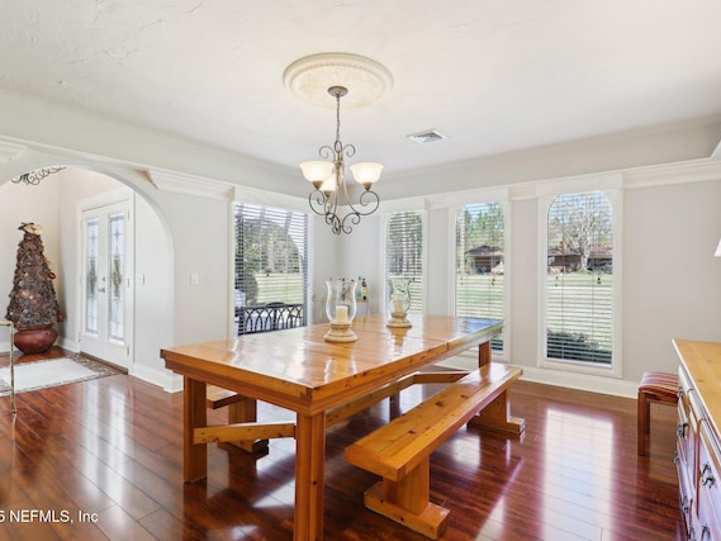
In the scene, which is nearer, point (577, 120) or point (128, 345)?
point (577, 120)

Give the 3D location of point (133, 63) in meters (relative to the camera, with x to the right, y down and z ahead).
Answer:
(-1.45, -1.32, 2.49)

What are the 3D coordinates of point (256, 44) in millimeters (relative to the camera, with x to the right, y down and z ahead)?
(-603, -1312, 2255)

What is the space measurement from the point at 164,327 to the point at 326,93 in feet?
9.77

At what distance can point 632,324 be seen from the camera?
379cm

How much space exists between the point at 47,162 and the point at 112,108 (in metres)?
0.68

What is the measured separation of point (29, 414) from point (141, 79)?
9.70 ft

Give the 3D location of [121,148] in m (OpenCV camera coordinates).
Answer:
(-2.17, -1.10, 3.52)

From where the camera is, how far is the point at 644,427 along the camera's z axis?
8.62 ft

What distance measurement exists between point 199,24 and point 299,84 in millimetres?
702

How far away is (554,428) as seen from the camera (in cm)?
307

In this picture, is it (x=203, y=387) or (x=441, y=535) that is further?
(x=203, y=387)

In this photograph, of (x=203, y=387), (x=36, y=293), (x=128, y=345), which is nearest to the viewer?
(x=203, y=387)

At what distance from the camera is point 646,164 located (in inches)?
145

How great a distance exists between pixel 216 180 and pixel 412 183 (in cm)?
251

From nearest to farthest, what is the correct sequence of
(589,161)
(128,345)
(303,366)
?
(303,366) → (589,161) → (128,345)

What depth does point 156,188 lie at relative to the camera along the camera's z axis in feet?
12.6

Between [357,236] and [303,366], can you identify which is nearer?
[303,366]

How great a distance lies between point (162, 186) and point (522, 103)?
3.38m

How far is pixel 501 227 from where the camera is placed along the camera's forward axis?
457cm

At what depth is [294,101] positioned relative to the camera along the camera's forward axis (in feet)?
9.95

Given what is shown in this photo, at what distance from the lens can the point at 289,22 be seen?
2050 mm

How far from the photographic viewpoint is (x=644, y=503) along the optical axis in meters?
2.09
